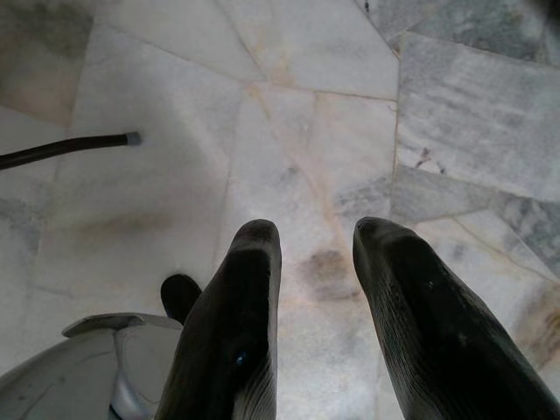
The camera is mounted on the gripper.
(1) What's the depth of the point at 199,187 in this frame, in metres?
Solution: It's about 0.681m away.
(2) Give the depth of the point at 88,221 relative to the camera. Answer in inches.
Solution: Depth: 26.2in.
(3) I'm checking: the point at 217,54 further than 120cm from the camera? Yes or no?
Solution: no
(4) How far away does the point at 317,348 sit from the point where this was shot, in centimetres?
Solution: Approximately 64.7cm.
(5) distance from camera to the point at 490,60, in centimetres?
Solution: Roughly 76.0cm.
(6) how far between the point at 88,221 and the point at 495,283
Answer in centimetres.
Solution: Best guess: 79.7cm.
